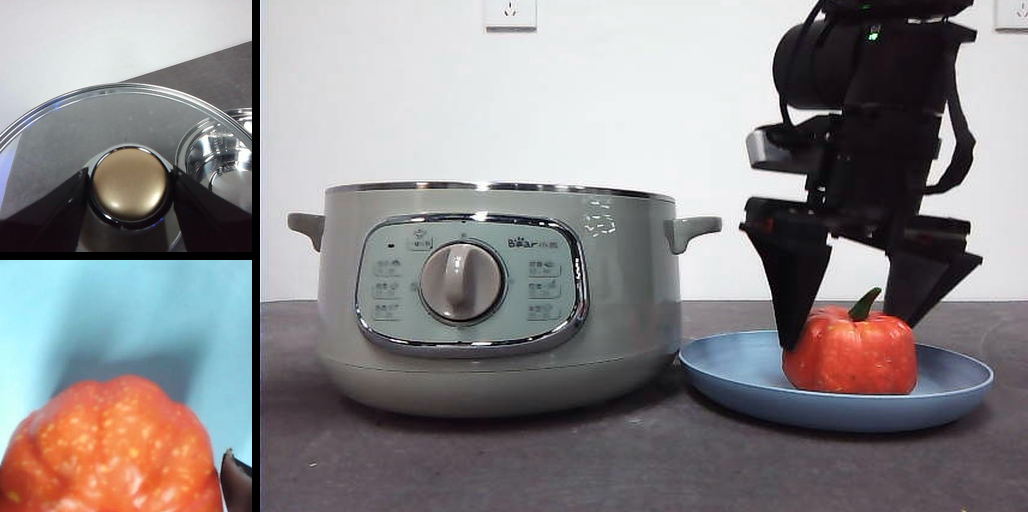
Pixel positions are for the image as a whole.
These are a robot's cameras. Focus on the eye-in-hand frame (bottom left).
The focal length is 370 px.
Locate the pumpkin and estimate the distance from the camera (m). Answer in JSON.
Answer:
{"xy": [108, 475], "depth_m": 0.106}

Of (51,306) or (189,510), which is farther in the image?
(51,306)

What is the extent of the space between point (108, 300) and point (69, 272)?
0.064ft

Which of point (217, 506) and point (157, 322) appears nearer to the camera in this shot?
point (217, 506)

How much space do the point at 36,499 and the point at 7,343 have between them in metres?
0.076

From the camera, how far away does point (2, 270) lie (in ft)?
0.483

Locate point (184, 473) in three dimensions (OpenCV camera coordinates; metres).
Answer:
(0.018, 0.027, 0.112)

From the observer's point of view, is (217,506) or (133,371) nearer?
(217,506)

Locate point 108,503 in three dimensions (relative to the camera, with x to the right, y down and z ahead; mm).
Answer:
(-5, 34, 107)

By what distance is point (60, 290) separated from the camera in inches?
6.06

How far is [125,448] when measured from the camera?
109 millimetres

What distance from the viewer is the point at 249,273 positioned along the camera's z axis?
14.7cm

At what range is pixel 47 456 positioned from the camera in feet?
0.365

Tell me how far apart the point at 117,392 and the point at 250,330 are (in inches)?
2.66

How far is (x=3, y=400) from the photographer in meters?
0.161

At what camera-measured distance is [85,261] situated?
15.1cm

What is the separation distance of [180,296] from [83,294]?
0.133ft

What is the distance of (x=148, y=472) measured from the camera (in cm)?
10.9
